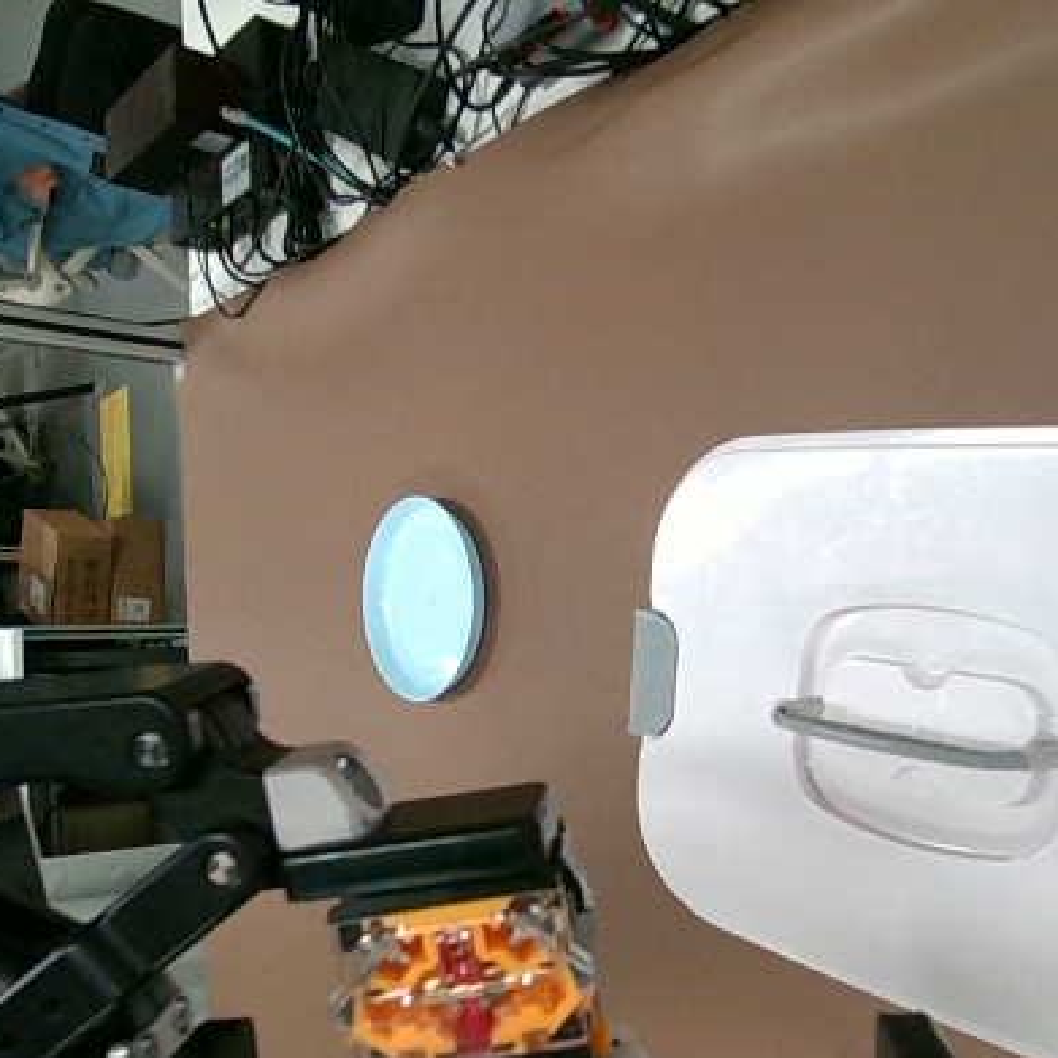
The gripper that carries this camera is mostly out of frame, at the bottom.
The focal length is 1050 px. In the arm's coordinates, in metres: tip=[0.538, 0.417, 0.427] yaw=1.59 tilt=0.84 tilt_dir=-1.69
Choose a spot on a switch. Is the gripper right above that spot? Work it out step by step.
Switch: at (464, 994)
Going straight down, the gripper lands at: (567, 1034)
Offset right in the image ≈ -0.001 m
Offset up in the image ≈ 0.011 m
Image right, in the arm's axes = (cos(yaw), sin(yaw)) = (cos(1.59), sin(1.59)) = (-0.019, 1.000)
Image up, in the arm's axes = (-sin(yaw), cos(yaw)) = (-1.000, -0.019)
Move = offset right × image right + offset up × image up = -0.001 × (-0.019, 1.000) + 0.011 × (-1.000, -0.019) = (-0.011, -0.001) m
New position = tip + move = (0.538, 0.417) + (-0.011, -0.001) = (0.527, 0.416) m
Length of the move = √((-0.011)² + (-0.001)²) = 0.011 m
Lined up (within 0.02 m)? 0.011 < 0.02, so yes
